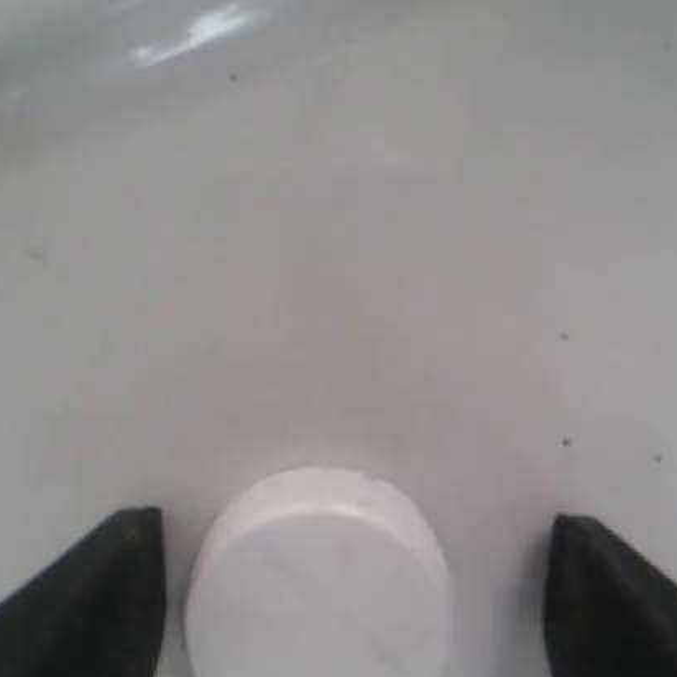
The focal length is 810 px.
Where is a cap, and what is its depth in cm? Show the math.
Pixel: (316, 628)
Opposite edges: (184, 609), (451, 609)
Size in the image = 451 - 184 = 267 px
Real size ~ 3.6 cm
Depth = focal length * real size / size in the image = 810 * 3.6 / 267 = 10.9 cm
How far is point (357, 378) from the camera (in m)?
0.118
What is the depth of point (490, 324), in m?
0.116
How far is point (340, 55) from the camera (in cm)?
10.8
